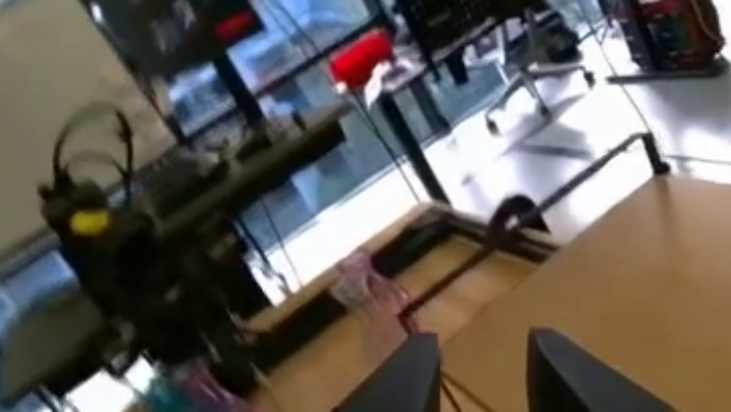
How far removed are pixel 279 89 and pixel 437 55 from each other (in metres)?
1.611

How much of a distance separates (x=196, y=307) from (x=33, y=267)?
2965mm

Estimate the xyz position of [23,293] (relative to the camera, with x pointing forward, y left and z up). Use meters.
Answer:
(3.244, 1.616, -0.424)

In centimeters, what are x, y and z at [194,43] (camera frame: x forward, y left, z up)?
(136.8, 33.5, 32.3)

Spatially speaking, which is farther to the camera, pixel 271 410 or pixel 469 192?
pixel 469 192

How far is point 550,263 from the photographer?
0.396 m

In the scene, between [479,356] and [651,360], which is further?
[479,356]

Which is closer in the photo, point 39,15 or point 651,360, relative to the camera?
point 651,360

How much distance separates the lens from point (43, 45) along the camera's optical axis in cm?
308.9

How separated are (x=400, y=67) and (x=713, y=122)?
4.404 ft

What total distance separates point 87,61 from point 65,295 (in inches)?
78.46

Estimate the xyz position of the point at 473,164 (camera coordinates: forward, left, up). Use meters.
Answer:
(3.756, -0.632, 0.235)

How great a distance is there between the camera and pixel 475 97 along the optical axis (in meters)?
4.085

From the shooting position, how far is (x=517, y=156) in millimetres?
3496

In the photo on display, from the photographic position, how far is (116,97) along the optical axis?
3207 mm

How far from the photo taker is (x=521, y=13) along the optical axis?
266.6cm

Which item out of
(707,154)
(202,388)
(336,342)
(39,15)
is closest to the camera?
(202,388)

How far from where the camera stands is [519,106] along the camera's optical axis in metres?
4.038

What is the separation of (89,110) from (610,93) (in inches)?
104.75

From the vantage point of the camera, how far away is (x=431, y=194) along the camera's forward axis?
306.3cm

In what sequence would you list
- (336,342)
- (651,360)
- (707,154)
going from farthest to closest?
(707,154), (336,342), (651,360)

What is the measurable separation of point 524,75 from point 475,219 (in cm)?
334.6

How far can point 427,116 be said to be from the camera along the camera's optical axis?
405.9 centimetres
